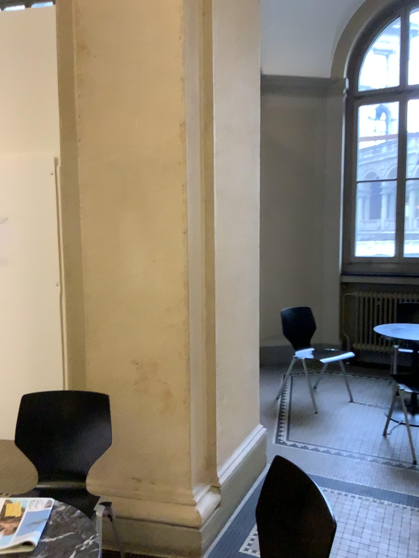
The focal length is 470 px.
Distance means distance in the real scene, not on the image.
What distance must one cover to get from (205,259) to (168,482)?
3.66 ft

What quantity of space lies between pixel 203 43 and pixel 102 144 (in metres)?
0.68

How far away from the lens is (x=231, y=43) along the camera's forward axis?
249 centimetres

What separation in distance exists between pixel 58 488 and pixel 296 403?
8.23ft

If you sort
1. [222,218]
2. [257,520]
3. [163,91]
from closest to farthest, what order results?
[257,520], [163,91], [222,218]

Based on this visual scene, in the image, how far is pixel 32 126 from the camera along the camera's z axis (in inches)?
130

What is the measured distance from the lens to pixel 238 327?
269cm

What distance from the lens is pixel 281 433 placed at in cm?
353

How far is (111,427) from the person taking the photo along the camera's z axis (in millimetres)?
2350

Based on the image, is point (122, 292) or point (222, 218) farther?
point (222, 218)

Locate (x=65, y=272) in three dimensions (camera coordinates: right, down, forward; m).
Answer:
(-0.76, -0.03, 2.46)

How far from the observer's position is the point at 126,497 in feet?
7.66

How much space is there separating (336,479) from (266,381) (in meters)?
1.88

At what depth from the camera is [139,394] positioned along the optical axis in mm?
2311

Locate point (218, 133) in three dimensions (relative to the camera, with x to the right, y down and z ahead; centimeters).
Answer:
(4, -73, 236)

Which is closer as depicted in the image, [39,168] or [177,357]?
[177,357]

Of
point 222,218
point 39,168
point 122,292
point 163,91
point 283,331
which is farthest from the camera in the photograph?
point 283,331

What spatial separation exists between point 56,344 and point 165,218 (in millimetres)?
1689

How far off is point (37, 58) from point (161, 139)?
1710 millimetres

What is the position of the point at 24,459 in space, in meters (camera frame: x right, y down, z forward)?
(-1.28, 1.25, 3.21)

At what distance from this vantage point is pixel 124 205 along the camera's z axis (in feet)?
7.32

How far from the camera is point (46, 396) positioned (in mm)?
2160

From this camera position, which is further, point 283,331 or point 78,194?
point 283,331
